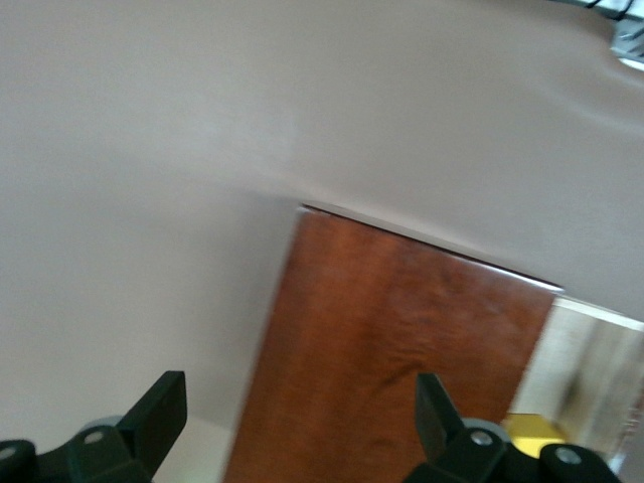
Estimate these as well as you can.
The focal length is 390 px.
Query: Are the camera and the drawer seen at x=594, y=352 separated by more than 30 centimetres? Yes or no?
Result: yes
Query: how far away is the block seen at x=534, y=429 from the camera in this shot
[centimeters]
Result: approximately 44 centimetres
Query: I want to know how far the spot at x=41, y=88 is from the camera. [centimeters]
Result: approximately 62 centimetres
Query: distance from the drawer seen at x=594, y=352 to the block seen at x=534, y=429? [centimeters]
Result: approximately 11 centimetres
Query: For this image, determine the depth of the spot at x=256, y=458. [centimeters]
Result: approximately 41 centimetres
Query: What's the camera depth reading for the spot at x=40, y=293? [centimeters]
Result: approximately 66 centimetres
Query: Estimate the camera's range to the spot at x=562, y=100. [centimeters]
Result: approximately 53 centimetres
